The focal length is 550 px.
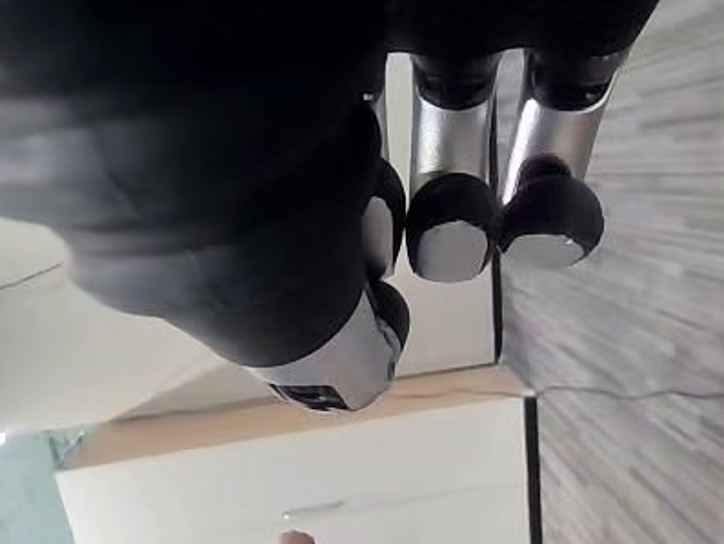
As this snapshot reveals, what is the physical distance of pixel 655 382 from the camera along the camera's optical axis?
1266 mm

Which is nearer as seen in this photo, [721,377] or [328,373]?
[328,373]

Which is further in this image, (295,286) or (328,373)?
(328,373)

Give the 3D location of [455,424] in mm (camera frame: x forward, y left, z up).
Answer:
(1871, -325, -530)

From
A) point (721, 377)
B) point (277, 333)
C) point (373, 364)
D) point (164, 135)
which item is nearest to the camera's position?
point (164, 135)

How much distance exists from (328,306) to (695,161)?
1.330m

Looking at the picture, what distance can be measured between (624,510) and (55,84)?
5.301ft

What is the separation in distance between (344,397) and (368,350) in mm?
12

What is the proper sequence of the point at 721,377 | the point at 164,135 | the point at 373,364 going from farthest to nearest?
the point at 721,377, the point at 373,364, the point at 164,135

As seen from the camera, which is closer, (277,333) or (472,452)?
(277,333)

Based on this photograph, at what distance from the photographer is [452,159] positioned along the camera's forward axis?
0.133 m

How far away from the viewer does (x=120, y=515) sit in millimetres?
1866

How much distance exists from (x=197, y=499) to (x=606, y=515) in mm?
1317

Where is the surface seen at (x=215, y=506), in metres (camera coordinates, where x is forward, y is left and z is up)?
(1.874, 0.512, -0.821)

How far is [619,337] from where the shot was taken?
57.11 inches

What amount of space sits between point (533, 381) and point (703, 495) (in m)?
0.975

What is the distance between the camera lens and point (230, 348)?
0.082m

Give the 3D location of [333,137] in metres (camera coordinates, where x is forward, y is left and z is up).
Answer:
(0.065, 0.003, 0.015)

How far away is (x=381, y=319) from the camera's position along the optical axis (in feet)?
0.341

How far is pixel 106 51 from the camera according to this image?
4.9 cm

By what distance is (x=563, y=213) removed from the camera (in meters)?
0.119

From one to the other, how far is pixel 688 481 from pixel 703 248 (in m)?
0.488

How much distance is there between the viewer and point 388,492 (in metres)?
1.884
